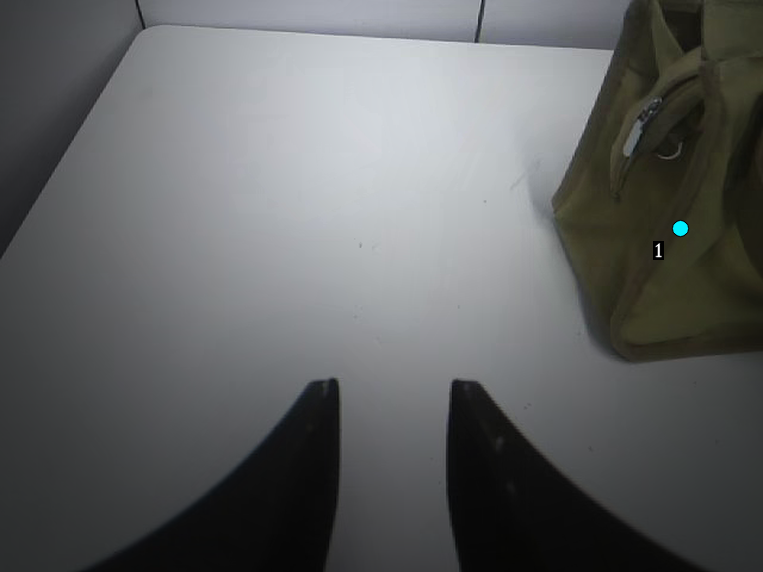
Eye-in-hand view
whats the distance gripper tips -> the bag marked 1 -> 28.8 cm.
